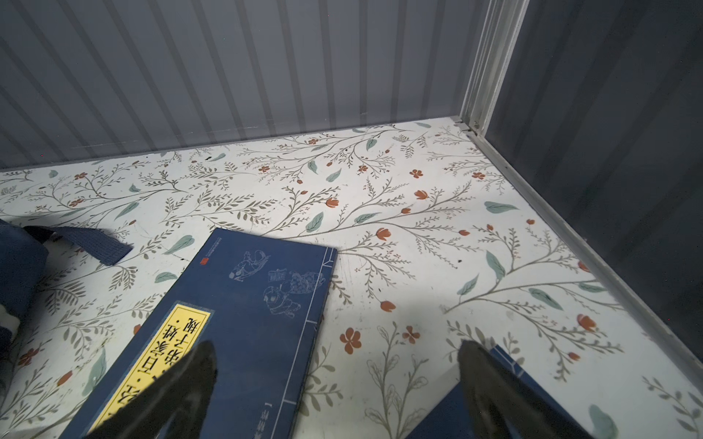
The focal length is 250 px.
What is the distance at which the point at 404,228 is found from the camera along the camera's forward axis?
0.851 ft

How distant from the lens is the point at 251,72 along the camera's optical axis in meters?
0.391

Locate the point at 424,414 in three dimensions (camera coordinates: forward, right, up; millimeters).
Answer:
(155, 54, -118)

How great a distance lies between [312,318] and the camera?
0.641ft

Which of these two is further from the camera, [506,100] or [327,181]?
[506,100]

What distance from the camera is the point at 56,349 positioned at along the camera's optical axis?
0.203 metres

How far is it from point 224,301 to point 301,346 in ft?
0.249

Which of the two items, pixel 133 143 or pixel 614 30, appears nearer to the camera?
pixel 614 30

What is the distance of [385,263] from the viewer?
23.3cm

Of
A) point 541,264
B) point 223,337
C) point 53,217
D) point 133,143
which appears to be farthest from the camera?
point 133,143

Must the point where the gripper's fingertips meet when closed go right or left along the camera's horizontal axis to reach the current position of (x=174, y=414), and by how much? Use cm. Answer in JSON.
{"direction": "left", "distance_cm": 4.3}

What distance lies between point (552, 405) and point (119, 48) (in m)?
0.599

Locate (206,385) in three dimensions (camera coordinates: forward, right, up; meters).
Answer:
(0.081, -0.044, -0.053)

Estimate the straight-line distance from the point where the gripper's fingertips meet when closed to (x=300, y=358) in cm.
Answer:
9.8

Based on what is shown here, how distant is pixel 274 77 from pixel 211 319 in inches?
13.71

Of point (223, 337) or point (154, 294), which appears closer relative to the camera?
point (223, 337)

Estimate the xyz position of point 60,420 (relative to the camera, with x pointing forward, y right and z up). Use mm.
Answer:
(169, -191, -134)

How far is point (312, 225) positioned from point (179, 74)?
0.327 m

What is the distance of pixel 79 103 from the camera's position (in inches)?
15.82

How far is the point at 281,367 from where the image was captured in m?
0.173

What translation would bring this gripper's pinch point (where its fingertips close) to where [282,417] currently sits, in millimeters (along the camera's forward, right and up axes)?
(59, -34, -69)

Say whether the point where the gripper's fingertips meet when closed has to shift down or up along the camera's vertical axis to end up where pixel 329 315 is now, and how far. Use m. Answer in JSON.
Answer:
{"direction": "down", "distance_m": 0.029}

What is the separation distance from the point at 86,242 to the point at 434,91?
52.5cm

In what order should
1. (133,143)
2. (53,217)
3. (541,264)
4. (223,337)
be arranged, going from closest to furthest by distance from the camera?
(223,337), (541,264), (53,217), (133,143)

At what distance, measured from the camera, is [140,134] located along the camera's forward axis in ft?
1.454

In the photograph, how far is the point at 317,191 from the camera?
313 mm

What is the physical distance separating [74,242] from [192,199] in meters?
0.131
